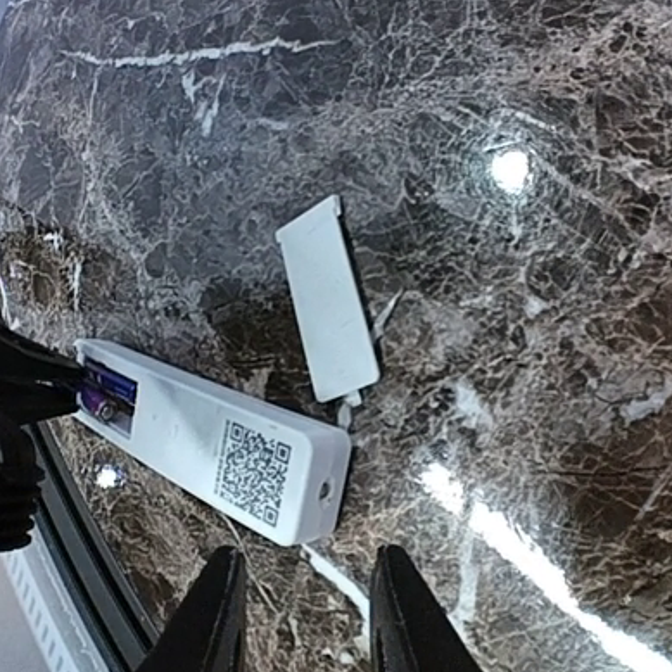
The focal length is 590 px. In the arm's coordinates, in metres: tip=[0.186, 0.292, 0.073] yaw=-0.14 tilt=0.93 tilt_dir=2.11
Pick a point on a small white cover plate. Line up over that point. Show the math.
Small white cover plate: at (329, 297)
Spot straight below the gripper: (474, 512)
Gap right in the picture ≈ -0.044 m
Gap up in the picture ≈ 0.062 m
Picture right, in the arm's axes = (cos(yaw), sin(yaw)) = (cos(-0.14), sin(-0.14)) = (0.990, -0.140)
Picture up, in the arm's axes = (-sin(yaw), cos(yaw)) = (0.140, 0.990)
Move = gap right * picture right + gap up * picture up = -0.044 * (0.990, -0.140) + 0.062 * (0.140, 0.990) = (-0.035, 0.068) m
New position = tip + move = (0.186, 0.292) + (-0.035, 0.068) = (0.151, 0.360) m
Length of the move = sqrt((-0.035)^2 + 0.068^2) = 0.076 m
Lined up before moving (within 0.02 m)? 0.076 >= 0.02, so no
